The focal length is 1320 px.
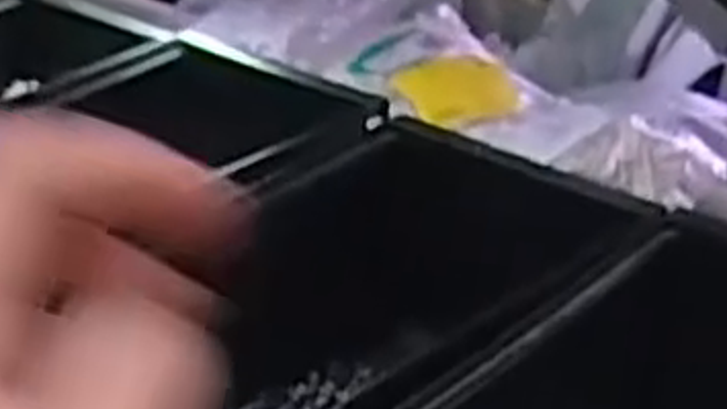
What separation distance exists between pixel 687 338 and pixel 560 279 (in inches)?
4.09

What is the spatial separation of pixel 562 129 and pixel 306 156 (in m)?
0.173

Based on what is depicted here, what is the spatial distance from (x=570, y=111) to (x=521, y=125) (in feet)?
0.123

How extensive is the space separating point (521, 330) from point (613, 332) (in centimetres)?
12.2

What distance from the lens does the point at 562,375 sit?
1.906 feet

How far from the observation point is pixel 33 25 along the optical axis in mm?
863

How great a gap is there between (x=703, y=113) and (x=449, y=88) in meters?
0.150

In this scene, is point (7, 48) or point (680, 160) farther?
point (7, 48)

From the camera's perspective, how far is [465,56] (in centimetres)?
81.1

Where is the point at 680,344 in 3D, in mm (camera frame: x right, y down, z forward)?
(138, 61, 567)

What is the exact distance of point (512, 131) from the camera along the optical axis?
73.3cm

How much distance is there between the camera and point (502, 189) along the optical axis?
25.80 inches

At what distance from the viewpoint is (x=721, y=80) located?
1773mm

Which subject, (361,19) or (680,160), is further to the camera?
(361,19)

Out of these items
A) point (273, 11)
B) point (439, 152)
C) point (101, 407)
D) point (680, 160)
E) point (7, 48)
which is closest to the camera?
point (101, 407)

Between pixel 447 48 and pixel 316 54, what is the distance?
0.354 ft

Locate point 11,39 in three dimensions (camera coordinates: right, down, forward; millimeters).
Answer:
(-227, -106, 863)

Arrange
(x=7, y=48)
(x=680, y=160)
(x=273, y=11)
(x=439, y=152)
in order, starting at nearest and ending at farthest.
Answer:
(x=439, y=152)
(x=680, y=160)
(x=7, y=48)
(x=273, y=11)

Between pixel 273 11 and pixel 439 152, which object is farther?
pixel 273 11

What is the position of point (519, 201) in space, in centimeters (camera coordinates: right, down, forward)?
(7.8, -0.2, 65.6)

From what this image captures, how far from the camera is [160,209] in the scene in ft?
0.792

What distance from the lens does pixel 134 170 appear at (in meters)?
0.237

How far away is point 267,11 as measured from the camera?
3.156 feet
